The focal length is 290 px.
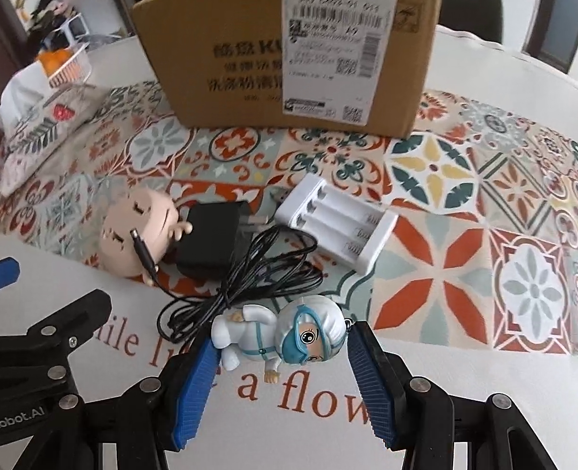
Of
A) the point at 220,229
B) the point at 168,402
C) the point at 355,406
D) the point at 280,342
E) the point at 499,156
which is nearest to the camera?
the point at 168,402

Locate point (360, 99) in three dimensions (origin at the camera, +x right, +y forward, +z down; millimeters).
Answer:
(59, 219, -113)

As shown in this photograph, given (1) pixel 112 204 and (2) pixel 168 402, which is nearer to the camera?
(2) pixel 168 402

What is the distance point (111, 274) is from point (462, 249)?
0.279 m

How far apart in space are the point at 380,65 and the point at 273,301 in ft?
0.617

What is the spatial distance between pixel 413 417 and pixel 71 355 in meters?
0.247

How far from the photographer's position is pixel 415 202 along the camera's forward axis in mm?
215

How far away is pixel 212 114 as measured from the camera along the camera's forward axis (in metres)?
0.262

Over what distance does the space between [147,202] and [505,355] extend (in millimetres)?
277

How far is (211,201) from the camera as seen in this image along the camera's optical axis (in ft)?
0.772

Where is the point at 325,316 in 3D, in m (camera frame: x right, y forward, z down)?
(0.013, 0.101, 0.029)

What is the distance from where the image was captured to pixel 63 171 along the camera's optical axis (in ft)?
0.973

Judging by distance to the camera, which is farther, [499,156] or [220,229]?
[499,156]

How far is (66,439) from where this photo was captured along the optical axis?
0.041 meters

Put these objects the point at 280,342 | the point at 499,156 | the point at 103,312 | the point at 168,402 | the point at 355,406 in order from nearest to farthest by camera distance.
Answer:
the point at 168,402 → the point at 280,342 → the point at 103,312 → the point at 355,406 → the point at 499,156

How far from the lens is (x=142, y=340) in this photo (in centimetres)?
18.1

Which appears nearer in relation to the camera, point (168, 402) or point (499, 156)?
point (168, 402)

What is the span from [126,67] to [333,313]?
58.8cm

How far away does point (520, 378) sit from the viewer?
138 mm

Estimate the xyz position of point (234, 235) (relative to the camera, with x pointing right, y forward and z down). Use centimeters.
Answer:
(-3.4, 18.0, 0.0)

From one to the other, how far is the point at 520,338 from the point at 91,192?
41.6cm

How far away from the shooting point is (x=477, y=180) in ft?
0.725

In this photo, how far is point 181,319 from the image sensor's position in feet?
0.520
